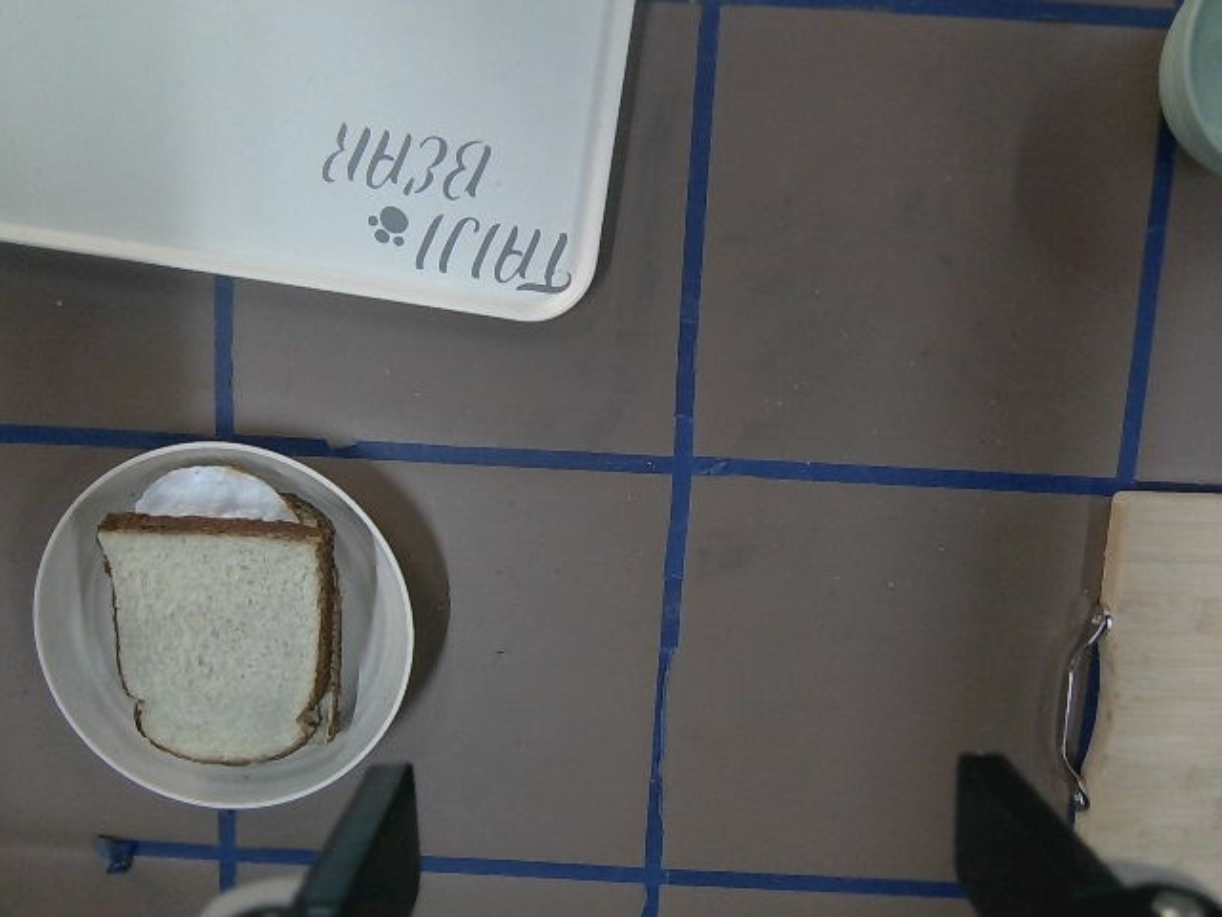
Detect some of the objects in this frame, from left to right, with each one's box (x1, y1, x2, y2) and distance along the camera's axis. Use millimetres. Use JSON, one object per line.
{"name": "white plastic tray", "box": [0, 0, 634, 321], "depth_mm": 451}
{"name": "white bowl", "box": [34, 443, 414, 808], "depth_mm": 478}
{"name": "sandwich", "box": [97, 466, 342, 764], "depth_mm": 441}
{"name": "wooden cutting board", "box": [1079, 493, 1222, 898], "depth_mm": 482}

